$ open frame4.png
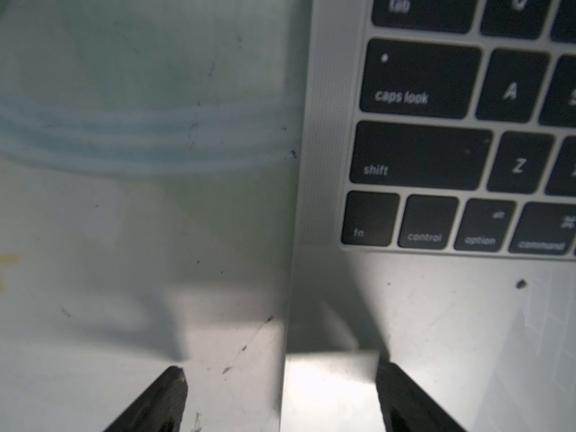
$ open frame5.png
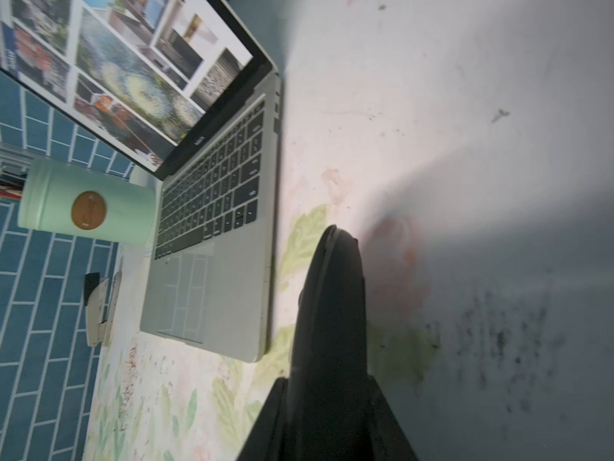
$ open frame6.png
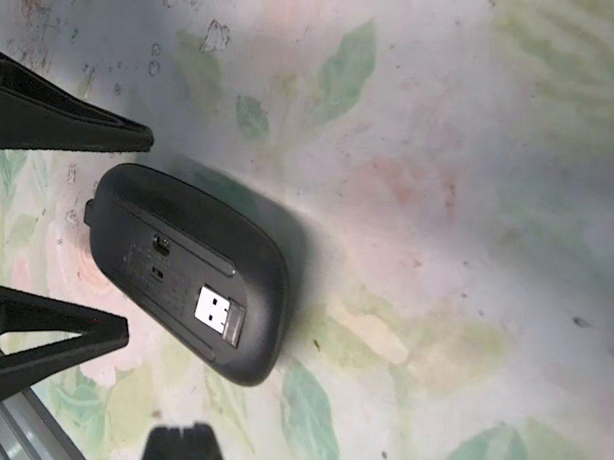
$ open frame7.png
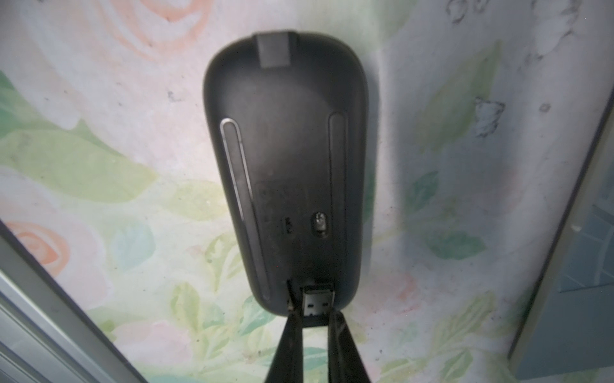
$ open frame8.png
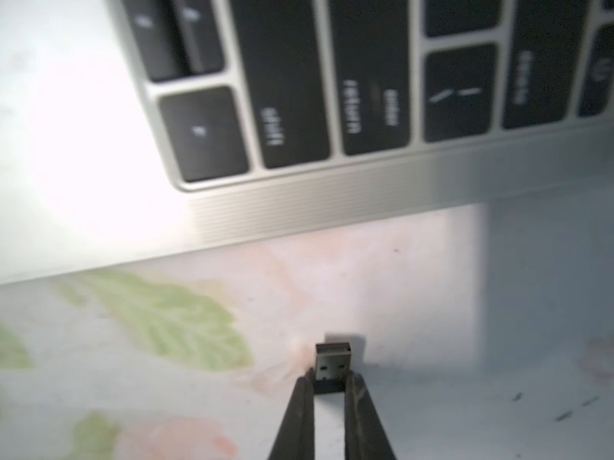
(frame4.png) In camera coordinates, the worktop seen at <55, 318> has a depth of 0.09 m.
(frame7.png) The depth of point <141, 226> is 0.11 m.
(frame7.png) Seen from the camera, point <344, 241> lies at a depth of 0.09 m.
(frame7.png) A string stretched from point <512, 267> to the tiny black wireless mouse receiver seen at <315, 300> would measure 0.13 m.
